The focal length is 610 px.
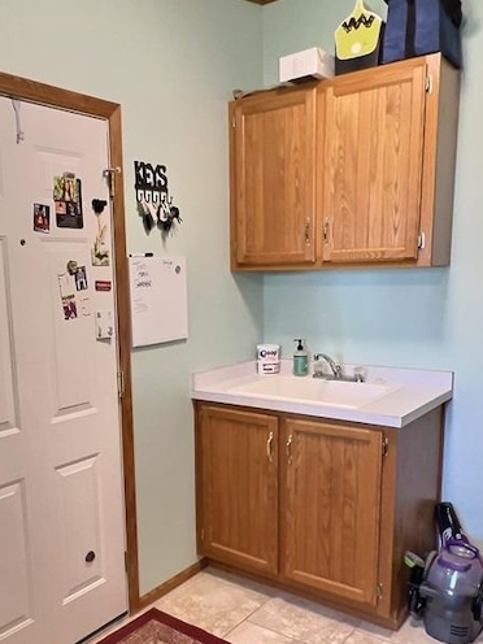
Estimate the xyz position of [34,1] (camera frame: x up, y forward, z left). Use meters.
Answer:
(1.05, 2.11, 0.69)

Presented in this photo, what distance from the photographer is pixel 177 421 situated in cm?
272

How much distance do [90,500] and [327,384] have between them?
1266mm

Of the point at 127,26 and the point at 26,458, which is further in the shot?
the point at 127,26

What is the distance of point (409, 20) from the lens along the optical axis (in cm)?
254

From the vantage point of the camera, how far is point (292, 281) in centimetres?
316

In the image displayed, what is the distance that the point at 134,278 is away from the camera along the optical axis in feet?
8.05

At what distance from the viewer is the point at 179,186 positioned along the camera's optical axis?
8.83ft

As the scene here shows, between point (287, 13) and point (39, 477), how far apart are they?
239cm

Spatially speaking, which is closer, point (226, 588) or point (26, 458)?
point (26, 458)

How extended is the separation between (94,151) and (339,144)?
102 cm

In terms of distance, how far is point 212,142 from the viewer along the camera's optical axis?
9.46 ft

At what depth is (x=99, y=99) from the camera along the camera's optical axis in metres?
2.32

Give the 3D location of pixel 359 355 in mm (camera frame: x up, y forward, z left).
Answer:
(-169, 3001, -553)

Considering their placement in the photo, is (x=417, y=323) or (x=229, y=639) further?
(x=417, y=323)

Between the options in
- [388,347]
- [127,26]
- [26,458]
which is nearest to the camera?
[26,458]

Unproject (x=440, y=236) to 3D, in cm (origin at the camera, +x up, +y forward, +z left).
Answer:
(33, 264, -80)

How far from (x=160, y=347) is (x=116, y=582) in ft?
3.31

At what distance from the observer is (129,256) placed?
2.43 metres

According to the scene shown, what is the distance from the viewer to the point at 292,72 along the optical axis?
2703 mm

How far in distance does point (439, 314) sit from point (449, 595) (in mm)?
1164

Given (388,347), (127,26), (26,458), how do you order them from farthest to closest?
(388,347), (127,26), (26,458)

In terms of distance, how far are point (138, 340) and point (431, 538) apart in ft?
5.11
